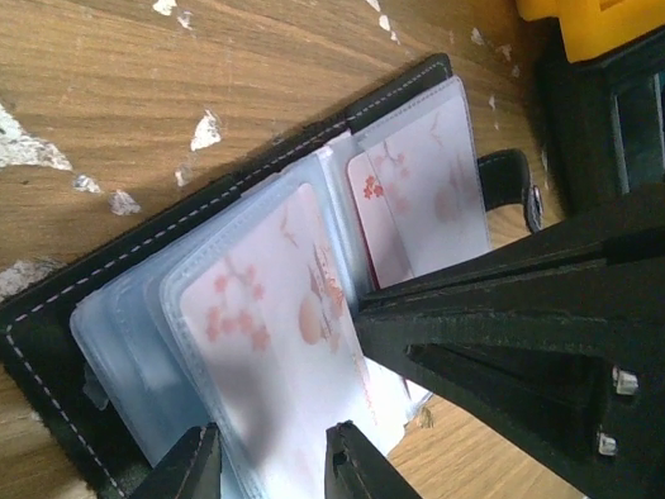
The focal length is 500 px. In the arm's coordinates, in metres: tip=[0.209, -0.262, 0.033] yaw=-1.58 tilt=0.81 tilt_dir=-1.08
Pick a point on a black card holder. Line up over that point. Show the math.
Black card holder: at (31, 337)
Where the gripper would land: (246, 444)
Offset right in the image ≈ -0.035 m
Offset up in the image ≈ 0.026 m
Image right, in the arm's axes = (cos(yaw), sin(yaw)) = (cos(-1.58), sin(-1.58)) = (-0.009, -1.000)
Image up, in the arm's axes = (-sin(yaw), cos(yaw)) = (1.000, -0.009)
Move = offset right × image right + offset up × image up = -0.035 × (-0.009, -1.000) + 0.026 × (1.000, -0.009) = (0.026, 0.035) m
Goal = tip + move = (0.209, -0.262) + (0.026, 0.035) = (0.235, -0.227) m
Distance to move = √(0.026² + 0.035²) = 0.044 m
Lined up to begin with (within 0.02 m)? 0.044 ≥ 0.02, so no
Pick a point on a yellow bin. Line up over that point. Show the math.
Yellow bin: at (604, 8)
Where the gripper would land: (246, 444)
Offset right in the image ≈ 0.139 m
Offset up in the image ≈ 0.116 m
Image right, in the arm's axes = (cos(yaw), sin(yaw)) = (cos(-1.58), sin(-1.58)) = (-0.009, -1.000)
Image up, in the arm's axes = (-sin(yaw), cos(yaw)) = (1.000, -0.009)
Move = offset right × image right + offset up × image up = 0.139 × (-0.009, -1.000) + 0.116 × (1.000, -0.009) = (0.115, -0.140) m
Goal = tip + move = (0.209, -0.262) + (0.115, -0.140) = (0.324, -0.402) m
Distance to move = √(0.115² + (-0.140)²) = 0.181 m
Lined up to begin with (within 0.02 m)? 0.181 ≥ 0.02, so no
